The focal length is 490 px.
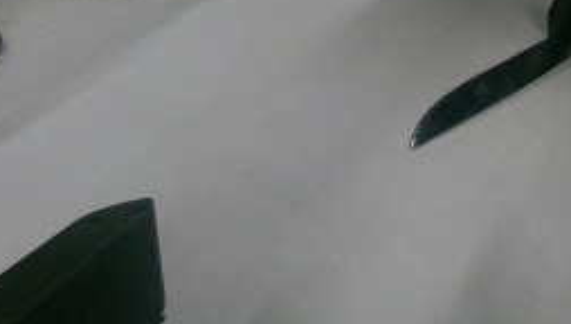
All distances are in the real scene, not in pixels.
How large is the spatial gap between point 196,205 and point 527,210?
10.4 cm

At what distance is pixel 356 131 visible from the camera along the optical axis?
16.8cm

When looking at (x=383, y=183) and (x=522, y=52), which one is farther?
(x=522, y=52)

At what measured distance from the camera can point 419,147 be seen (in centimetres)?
16.5

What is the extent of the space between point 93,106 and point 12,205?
4.1 centimetres

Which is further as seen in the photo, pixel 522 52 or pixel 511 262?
pixel 522 52

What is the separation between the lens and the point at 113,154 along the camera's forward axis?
15.8cm

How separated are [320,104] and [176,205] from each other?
2.44 inches

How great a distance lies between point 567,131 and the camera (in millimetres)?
173

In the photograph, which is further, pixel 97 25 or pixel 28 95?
pixel 97 25

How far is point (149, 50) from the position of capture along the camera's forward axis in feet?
0.62

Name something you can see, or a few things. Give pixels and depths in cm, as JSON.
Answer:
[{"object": "knife", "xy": [484, 91], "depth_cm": 18.3}]

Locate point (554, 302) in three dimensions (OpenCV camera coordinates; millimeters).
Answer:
(78, 41, 130)

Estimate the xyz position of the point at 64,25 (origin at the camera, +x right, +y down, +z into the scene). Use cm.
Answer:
(-8.0, -5.0, 19.4)

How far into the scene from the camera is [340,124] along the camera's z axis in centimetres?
17.0

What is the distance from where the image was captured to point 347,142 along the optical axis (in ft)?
0.54

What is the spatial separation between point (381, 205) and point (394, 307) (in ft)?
0.11

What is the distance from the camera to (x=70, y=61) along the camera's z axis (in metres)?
0.18
